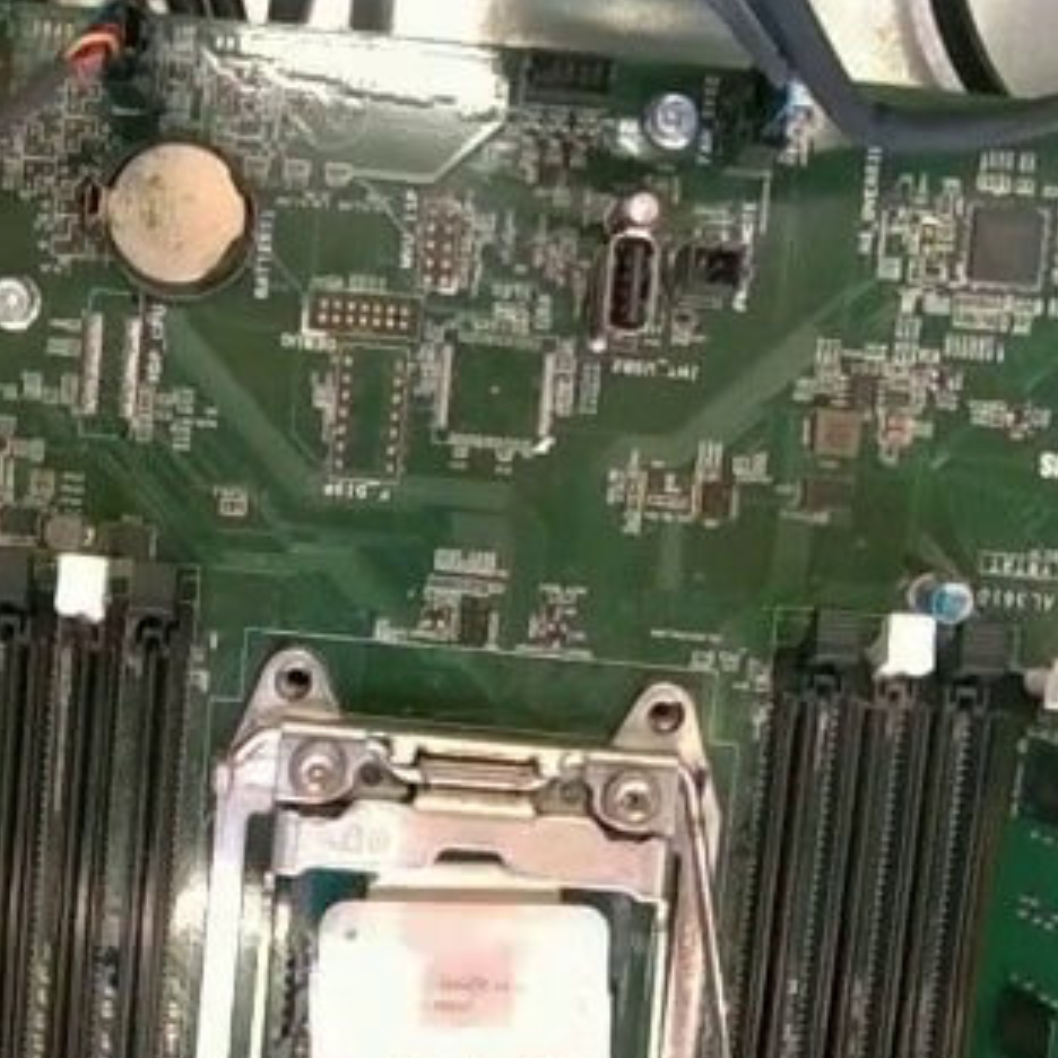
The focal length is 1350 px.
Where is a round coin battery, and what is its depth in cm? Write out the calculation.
Location: (178, 215)
Edges: (127, 266), (225, 167)
Size in the image = √((225 - 127)² + (266 - 167)²) = 139 px
Actual size ≈ 2.0 cm
Distance from the camera = focal length · actual size / size in the image = 1350 · 2.0 / 139 = 19.4 cm
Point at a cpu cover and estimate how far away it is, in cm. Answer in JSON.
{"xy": [462, 778], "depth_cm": 19.8}
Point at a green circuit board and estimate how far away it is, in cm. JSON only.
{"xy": [442, 388], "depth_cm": 20.0}
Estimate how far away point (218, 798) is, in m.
0.201
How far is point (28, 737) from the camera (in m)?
0.199
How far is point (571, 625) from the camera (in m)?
0.202
